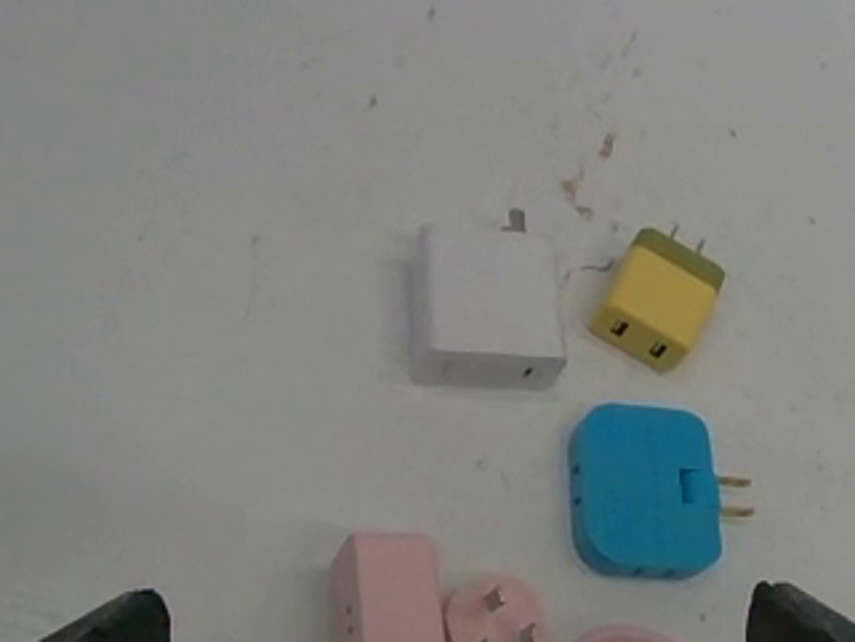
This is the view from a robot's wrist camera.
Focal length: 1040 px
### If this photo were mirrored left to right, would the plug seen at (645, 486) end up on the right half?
no

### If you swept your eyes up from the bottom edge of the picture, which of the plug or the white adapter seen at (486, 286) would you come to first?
the plug

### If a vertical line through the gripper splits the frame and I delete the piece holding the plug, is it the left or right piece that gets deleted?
right

